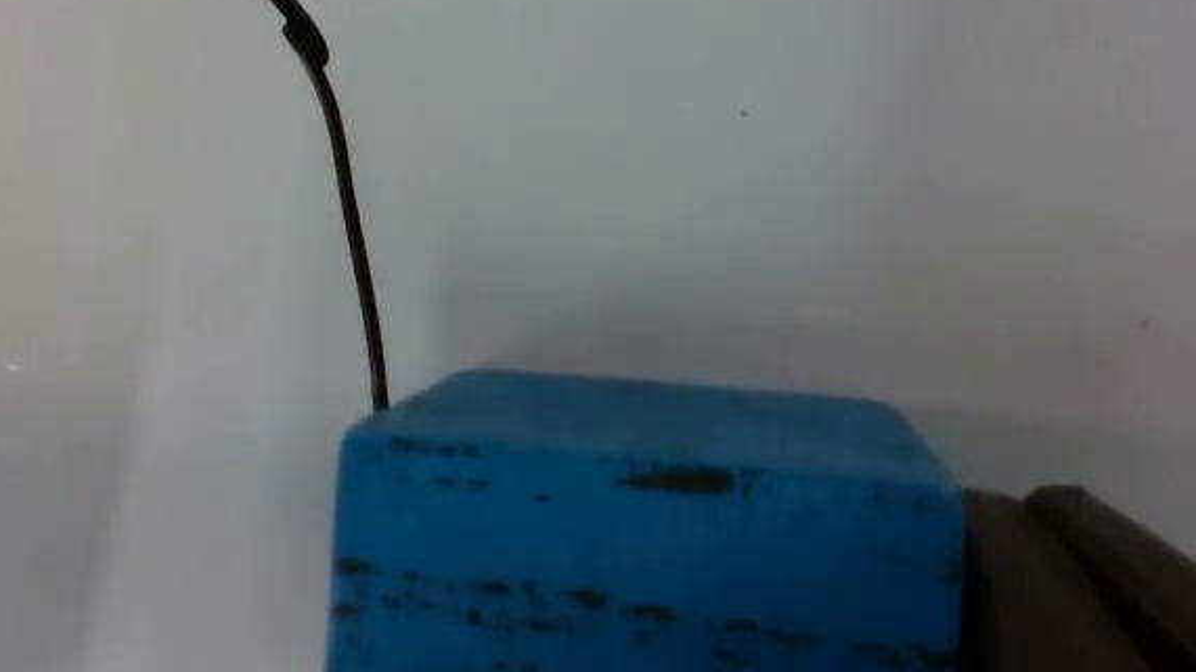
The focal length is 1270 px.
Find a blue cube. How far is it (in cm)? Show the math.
Location: (644, 560)
Edges: (334, 538), (962, 538)
Span in pixels = 962 − 334 = 628 px
Physical span ≈ 5.1 cm
Depth = focal length × physical span / span in pixels = 1270 × 5.1 / 628 = 10.3 cm
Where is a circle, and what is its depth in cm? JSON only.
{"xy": [327, 99], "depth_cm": 16.3}
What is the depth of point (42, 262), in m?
0.170
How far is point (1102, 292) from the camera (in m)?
0.145
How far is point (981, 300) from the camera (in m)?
0.148
